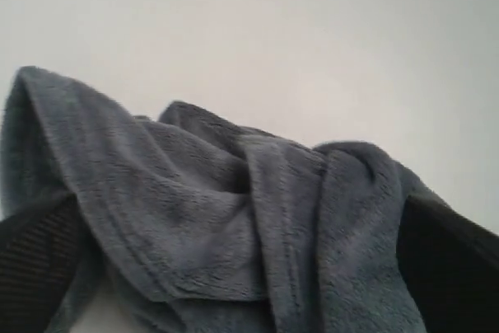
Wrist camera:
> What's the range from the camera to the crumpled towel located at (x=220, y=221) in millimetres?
238mm
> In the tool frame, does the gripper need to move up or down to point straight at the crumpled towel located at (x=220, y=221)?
down
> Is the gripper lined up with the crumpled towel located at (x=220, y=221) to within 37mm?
no
